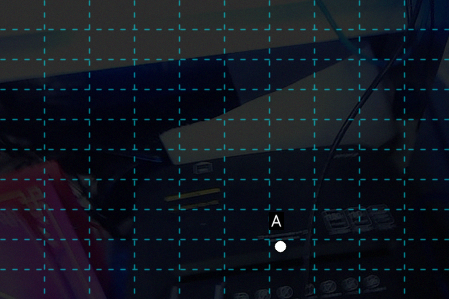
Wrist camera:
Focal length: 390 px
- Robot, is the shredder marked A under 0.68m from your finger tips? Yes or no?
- Yes.
